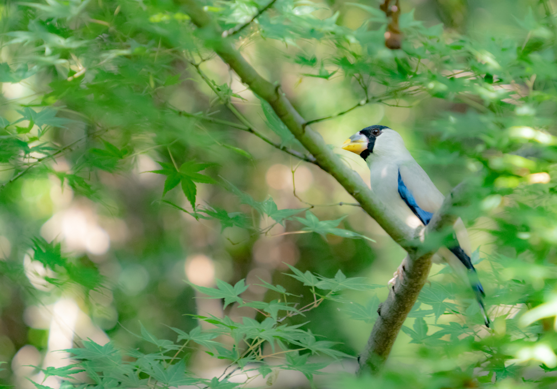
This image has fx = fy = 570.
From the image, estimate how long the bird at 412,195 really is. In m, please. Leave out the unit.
0.246
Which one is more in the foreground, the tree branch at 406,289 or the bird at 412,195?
tree branch
